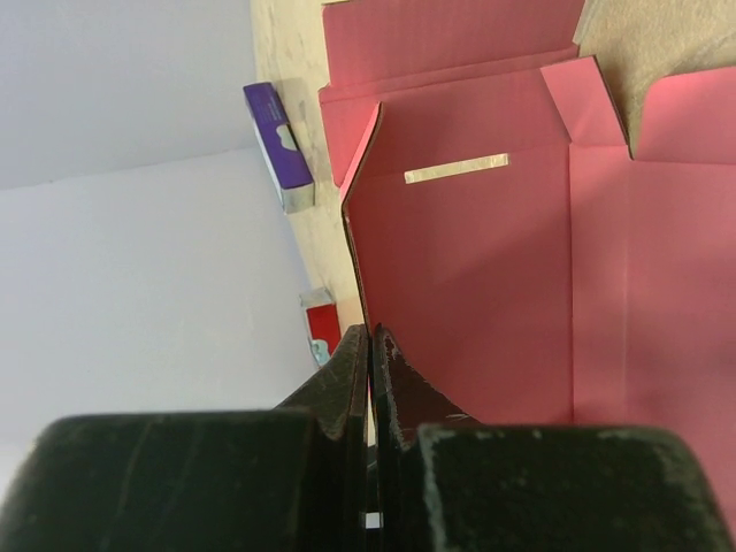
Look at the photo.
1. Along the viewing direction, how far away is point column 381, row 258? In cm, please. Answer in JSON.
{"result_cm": 13.6}
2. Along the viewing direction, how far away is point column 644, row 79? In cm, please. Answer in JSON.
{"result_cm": 11.8}
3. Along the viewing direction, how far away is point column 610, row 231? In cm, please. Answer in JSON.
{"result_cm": 13.6}
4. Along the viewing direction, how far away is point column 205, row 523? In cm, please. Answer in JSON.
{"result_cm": 2.9}
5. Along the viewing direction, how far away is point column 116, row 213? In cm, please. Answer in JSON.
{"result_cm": 82.3}
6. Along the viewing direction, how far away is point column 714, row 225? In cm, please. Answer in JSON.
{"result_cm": 10.6}
